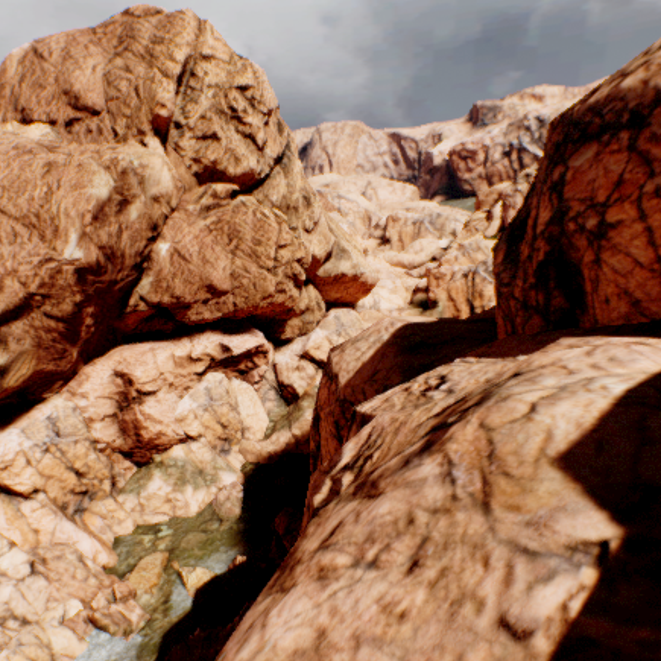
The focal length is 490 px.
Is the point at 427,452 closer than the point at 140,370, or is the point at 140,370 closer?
the point at 427,452

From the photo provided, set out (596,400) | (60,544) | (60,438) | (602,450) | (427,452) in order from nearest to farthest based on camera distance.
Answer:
(602,450) < (596,400) < (427,452) < (60,544) < (60,438)

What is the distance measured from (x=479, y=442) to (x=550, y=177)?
8598 millimetres

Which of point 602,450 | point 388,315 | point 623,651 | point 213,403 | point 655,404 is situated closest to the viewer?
point 623,651

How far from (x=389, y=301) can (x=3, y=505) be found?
40534 mm

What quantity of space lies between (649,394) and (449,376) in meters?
5.76

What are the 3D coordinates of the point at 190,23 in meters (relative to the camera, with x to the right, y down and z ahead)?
(-10.67, -22.77, 39.14)

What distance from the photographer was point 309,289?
46232 mm

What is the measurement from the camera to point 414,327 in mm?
22612

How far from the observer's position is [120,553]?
29858 mm

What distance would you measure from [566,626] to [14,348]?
3112cm

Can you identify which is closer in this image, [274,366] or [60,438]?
[60,438]

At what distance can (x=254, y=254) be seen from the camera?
1508 inches

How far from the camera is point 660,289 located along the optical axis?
977 centimetres

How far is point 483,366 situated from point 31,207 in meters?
26.5

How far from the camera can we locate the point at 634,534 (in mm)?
4658

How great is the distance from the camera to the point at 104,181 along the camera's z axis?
30.2 meters

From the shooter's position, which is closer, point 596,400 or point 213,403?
point 596,400

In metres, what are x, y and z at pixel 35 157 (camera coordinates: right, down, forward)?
(-16.99, -9.79, 28.34)

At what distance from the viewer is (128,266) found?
109ft

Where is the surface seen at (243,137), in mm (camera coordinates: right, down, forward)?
(-7002, -15012, 40384)

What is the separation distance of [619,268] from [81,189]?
28.1m

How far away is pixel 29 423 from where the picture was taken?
97.7 feet
